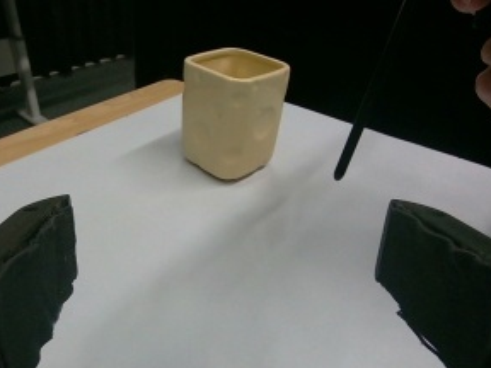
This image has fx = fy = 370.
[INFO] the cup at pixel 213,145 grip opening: 9.8 centimetres
